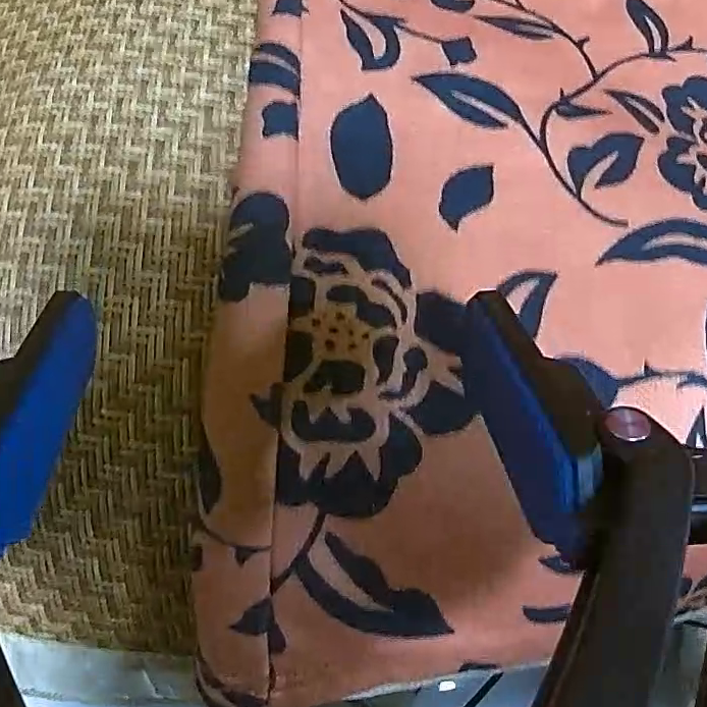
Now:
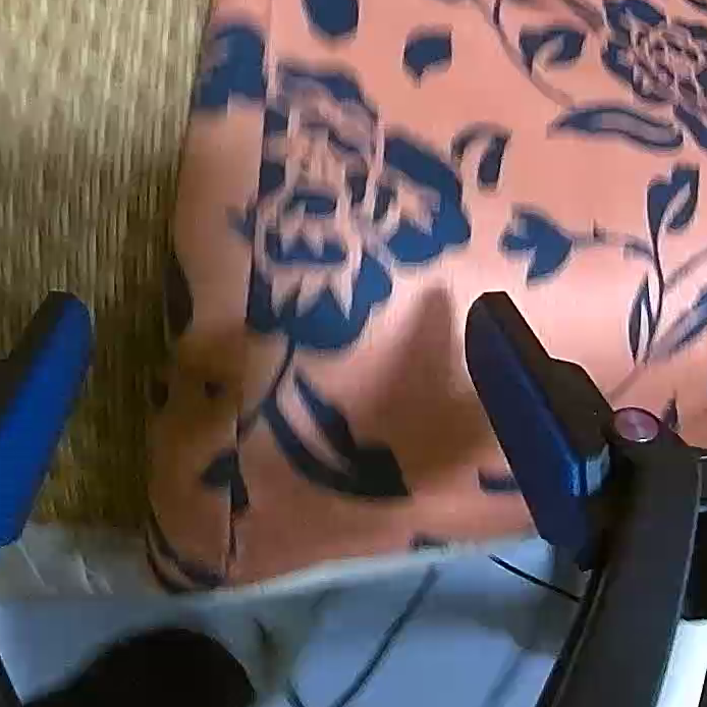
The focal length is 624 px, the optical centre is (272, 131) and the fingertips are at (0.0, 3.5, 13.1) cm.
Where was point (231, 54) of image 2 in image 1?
[255, 235]
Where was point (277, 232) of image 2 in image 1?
[304, 412]
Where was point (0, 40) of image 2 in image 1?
[36, 225]
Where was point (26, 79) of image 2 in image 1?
[62, 262]
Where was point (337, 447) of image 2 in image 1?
[372, 595]
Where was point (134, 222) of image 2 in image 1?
[170, 402]
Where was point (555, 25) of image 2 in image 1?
[609, 135]
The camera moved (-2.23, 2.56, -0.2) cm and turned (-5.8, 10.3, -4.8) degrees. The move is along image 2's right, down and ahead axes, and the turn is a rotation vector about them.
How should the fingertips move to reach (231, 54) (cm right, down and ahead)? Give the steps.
Match in image 1: (255, 235)
Lens distortion: small
Without the rotation = (255, 235) rotated by (5.8, -10.3, 4.8) degrees = (136, 166)
Parallax in y = 166 - 54 = 112 px
Pixels from centre = 166 - 131 = 35 px
Depth = (focal length * move down - pixels from centre * move ahead) / parallax = (624 * 2.56 - 35 * (-0.2)) / 112 = (1597.44 - (-7)) / 112 = 1604.44 / 112 = 14.3 cm
Right of the camera = (x - centre x) * depth / focal length = (231 - 272) * 14.3 / 624 = -0.9 cm
Down from the camera = (y - centre y) * depth / focal length = (54 - 131) * 14.3 / 624 = -1.8 cm
Offset = (right, down, depth) - fingertips = (-0.9, -1.8, 14.3) - (0.0, 3.5, 13.1) = (-0.9, -5.3, 1.2) cm
Between the fingers? no
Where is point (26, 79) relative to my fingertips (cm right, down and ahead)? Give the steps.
Match in image 1: (62, 262)
Lens distortion: too large to triangulate
Estimated depth: about 14.6 cm
Right of the camera: about -6.1 cm
Down from the camera: about -1.3 cm
Offset = (right, down, depth) - fingertips = (-6.1, -1.3, 14.6) - (0.0, 3.5, 13.1) = (-6.1, -4.8, 1.5) cm
Between the fingers? no
